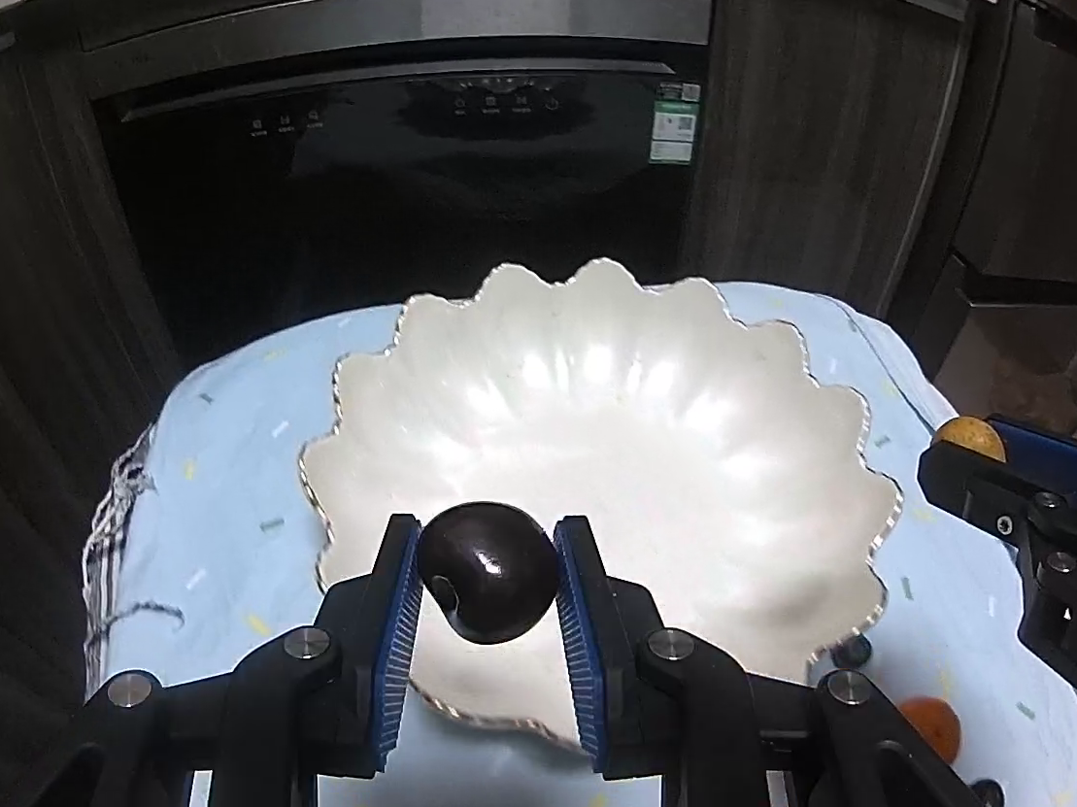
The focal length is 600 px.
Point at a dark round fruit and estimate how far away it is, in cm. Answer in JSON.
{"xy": [486, 563], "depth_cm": 10.6}
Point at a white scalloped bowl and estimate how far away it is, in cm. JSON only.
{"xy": [616, 401], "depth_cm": 36.3}
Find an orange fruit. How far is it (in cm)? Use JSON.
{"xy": [928, 717], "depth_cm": 17.9}
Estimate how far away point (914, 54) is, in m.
0.44
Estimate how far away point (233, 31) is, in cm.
41.9
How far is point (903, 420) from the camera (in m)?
0.35
